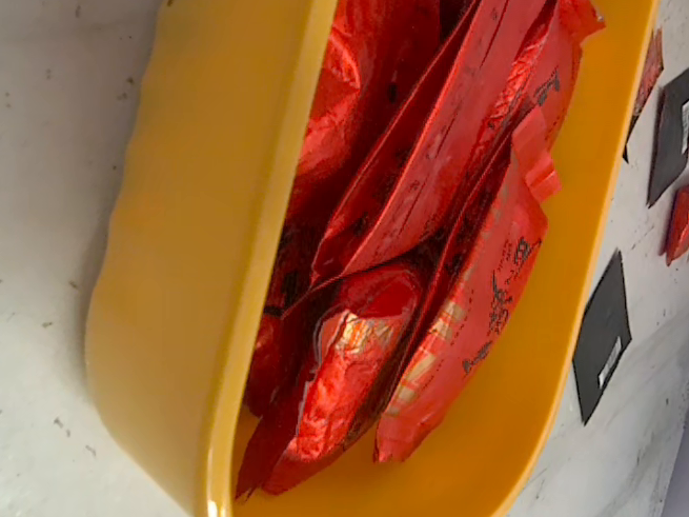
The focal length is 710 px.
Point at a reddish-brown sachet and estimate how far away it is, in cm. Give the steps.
Position in the image: (503, 224)
Opposite edges: (407, 457), (543, 125)
Size in the image = sqrt((543 - 407)^2 + (457 - 125)^2) = 359 px
True size: about 10.9 cm
Distance from the camera = focal length * true size / size in the image = 710 * 10.9 / 359 = 21.6 cm
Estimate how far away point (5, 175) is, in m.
0.15
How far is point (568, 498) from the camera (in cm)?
49.9
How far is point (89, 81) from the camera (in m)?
0.16
